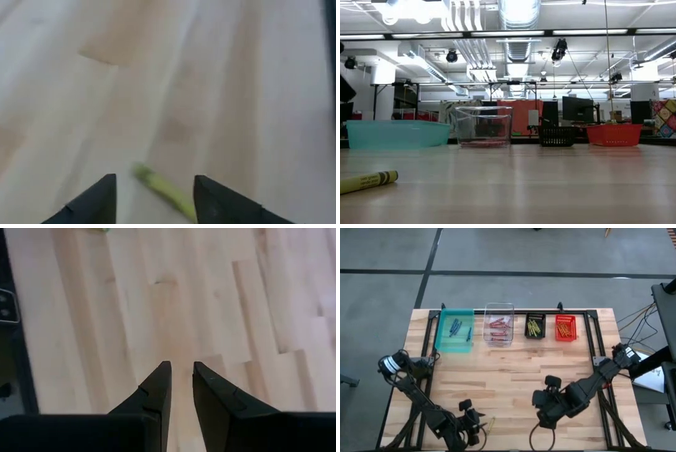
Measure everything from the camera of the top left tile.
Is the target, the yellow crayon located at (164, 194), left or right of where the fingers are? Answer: right
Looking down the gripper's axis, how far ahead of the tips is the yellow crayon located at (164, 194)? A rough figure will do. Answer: 2in
